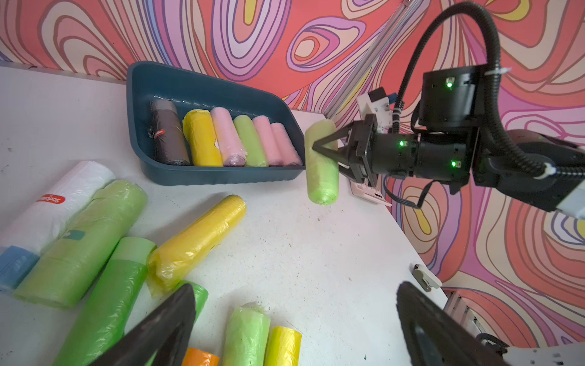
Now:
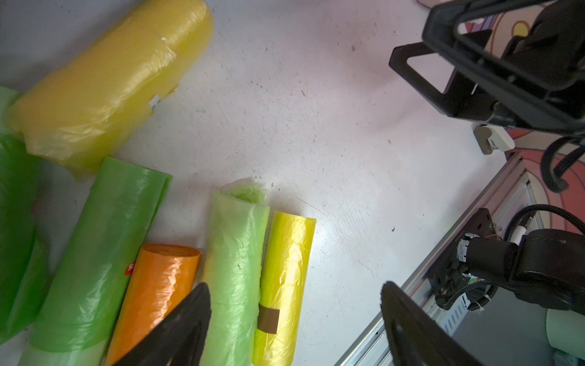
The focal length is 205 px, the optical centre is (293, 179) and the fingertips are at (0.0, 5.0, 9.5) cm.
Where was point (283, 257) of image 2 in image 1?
[279, 363]
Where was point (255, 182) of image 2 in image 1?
[258, 305]
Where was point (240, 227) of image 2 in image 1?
[254, 330]
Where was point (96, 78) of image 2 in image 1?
[193, 238]
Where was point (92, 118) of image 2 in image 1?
[187, 257]
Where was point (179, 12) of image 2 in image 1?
[233, 207]
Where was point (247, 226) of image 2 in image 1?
[258, 329]
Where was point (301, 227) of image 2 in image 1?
[291, 338]
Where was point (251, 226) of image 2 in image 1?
[260, 330]
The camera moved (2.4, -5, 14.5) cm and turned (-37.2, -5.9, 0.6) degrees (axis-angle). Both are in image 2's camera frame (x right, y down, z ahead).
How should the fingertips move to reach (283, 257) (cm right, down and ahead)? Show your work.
In image 1: (279, 363)
Lens distortion: small, but non-square pixels can throw off triangulation
Depth by eye ≈ 18.9 cm
Right of the camera ≈ -0.9 cm
Down from the camera ≈ 6.7 cm
Offset = (right, down, depth) - fingertips = (-0.9, 6.7, 18.9) - (0.0, 5.0, 9.5) = (-0.9, 1.7, 9.4) cm
Would the fingertips close on that exact spot? no
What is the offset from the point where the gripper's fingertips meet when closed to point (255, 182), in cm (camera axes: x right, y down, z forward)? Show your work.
In image 1: (258, 305)
Lens distortion: small
Without the rotation = (258, 305) rotated by (37.2, 5.9, -0.6) degrees = (284, 158)
Disparity in x = 284 - 255 = 29 px
Pixels from centre = 284 - 293 = -9 px
Depth = (focal length * move right - pixels from centre * move ahead) / disparity = (205 * 2.4 - (-9) * 14.5) / 29 = (492 - (-130.5)) / 29 = 622.5 / 29 = 21.5 cm
Right of the camera = (x - centre x) * depth / focal length = (255 - 293) * 21.5 / 205 = -4.0 cm
Down from the camera = (y - centre y) * depth / focal length = (182 - 179) * 21.5 / 205 = 0.3 cm
Offset = (right, down, depth) - fingertips = (-4.0, 0.3, 21.5) - (0.0, 5.0, 9.5) = (-4.0, -4.7, 12.0) cm
Would the fingertips close on that exact spot? no
